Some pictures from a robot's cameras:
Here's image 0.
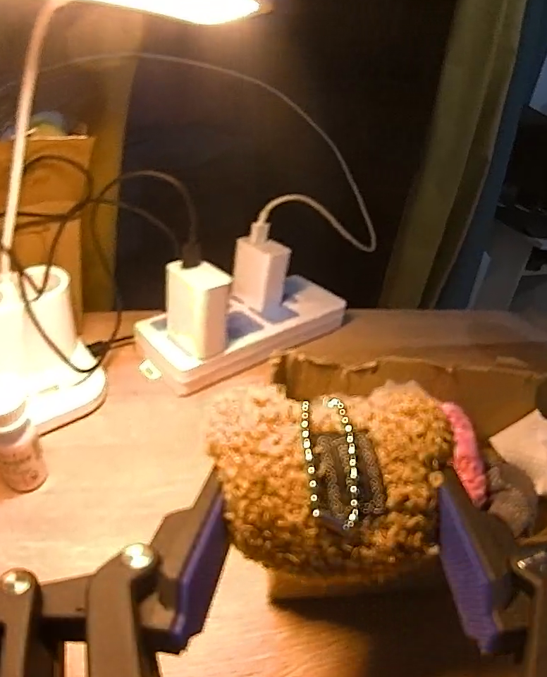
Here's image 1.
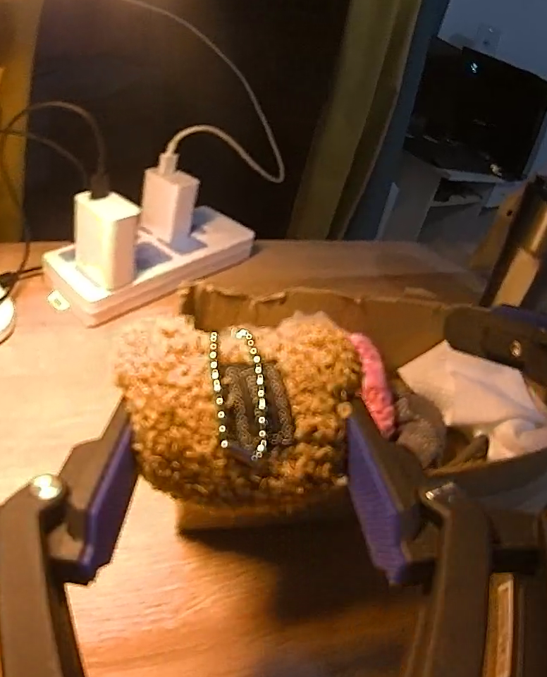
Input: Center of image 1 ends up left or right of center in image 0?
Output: Right
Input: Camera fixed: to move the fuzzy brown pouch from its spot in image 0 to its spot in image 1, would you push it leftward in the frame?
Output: Yes
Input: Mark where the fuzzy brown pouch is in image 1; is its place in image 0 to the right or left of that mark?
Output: Right
